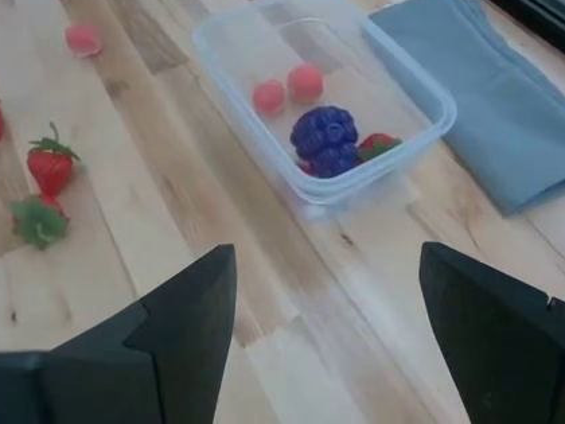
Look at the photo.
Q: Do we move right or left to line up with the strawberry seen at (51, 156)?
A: Left, as far as I can tell.
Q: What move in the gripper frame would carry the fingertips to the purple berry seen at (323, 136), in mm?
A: Shift 13 millimetres to the right, 22 millimetres down and 208 millimetres forward.
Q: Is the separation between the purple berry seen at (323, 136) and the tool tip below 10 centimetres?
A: no
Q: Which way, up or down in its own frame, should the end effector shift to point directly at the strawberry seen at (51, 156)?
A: To aim directly at the strawberry seen at (51, 156), the end effector must shift, in its own frame, down.
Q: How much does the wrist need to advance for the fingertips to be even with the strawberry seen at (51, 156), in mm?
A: The strawberry seen at (51, 156): 217 millimetres.
